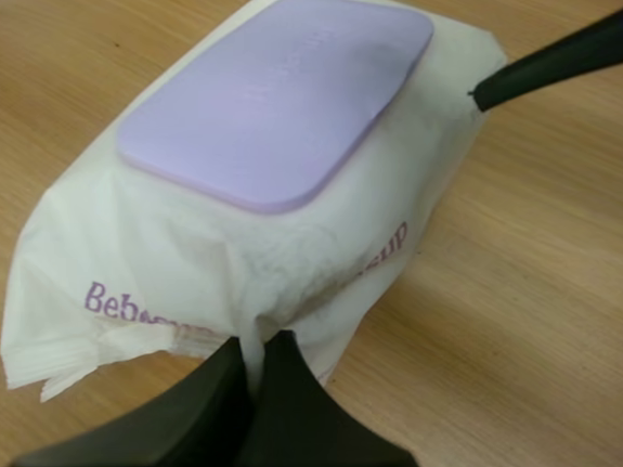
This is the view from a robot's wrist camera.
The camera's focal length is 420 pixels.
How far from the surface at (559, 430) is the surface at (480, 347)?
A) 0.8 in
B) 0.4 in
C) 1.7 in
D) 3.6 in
C
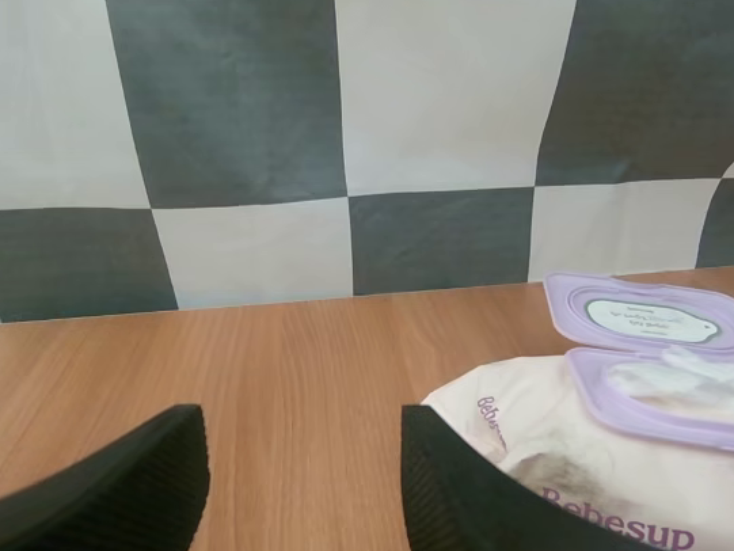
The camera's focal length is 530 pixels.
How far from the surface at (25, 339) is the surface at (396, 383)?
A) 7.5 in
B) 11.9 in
B
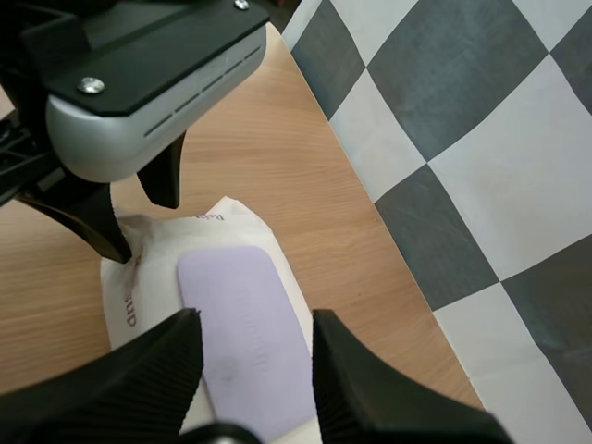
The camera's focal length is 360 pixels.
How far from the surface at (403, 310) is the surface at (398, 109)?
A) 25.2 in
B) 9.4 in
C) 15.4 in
B
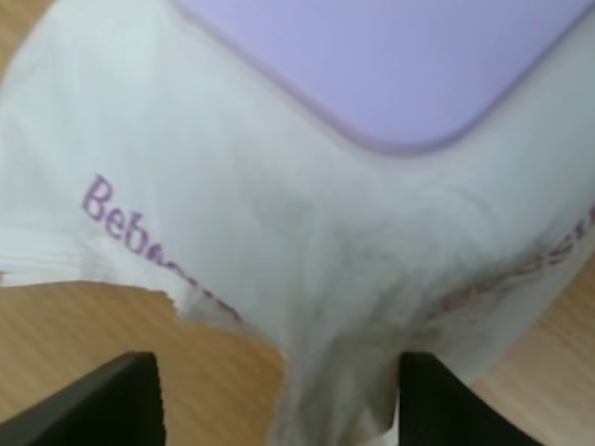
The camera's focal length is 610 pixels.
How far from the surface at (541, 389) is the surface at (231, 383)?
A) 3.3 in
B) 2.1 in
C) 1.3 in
A
